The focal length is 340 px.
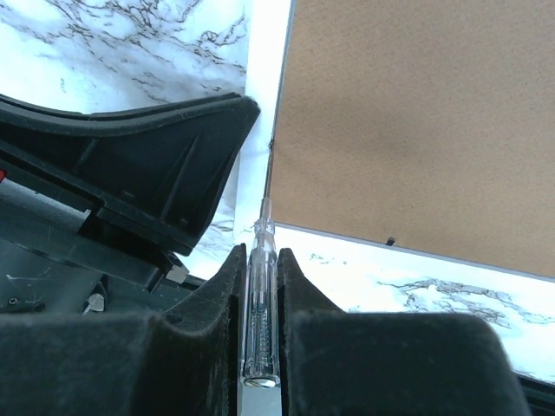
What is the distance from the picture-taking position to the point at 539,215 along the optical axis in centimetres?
20.3

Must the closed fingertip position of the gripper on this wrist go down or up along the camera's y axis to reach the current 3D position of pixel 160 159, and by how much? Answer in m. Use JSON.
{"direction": "up", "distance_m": 0.042}

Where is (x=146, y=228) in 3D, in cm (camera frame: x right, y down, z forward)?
(-5.7, 0.7, 14.3)

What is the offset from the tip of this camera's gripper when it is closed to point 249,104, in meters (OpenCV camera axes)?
(-0.010, -0.075, 0.029)

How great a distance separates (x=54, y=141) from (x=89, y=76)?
120mm

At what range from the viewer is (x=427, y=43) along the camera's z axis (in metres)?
0.162

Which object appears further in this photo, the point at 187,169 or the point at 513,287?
the point at 513,287

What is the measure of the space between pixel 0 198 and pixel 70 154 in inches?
1.03

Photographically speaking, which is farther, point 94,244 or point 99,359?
point 94,244

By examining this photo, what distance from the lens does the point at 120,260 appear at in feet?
0.441

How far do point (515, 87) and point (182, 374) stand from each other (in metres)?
0.195

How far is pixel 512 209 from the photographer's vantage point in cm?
20.4

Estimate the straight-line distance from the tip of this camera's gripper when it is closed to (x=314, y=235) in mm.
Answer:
111

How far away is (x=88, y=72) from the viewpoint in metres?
0.213

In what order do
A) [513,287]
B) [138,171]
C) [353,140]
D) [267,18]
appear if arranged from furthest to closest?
[513,287], [353,140], [267,18], [138,171]

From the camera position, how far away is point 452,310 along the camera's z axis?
0.957 feet

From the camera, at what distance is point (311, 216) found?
23.5 cm

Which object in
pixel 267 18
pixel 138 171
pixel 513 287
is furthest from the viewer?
pixel 513 287

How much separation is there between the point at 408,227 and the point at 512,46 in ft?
0.374

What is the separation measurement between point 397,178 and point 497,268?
4.00 inches

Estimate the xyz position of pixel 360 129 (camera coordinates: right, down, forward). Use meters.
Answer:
(0.045, -0.046, 0.192)

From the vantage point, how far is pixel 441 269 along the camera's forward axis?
0.242 meters

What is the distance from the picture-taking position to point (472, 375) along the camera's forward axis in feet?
0.098

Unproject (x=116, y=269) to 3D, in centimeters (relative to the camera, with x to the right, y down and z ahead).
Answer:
(-6.5, 2.3, 13.5)

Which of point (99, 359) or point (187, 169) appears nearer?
point (99, 359)

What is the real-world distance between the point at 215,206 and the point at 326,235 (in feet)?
0.346

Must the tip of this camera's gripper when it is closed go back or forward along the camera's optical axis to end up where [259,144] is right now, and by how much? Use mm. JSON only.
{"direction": "forward", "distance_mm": 61}
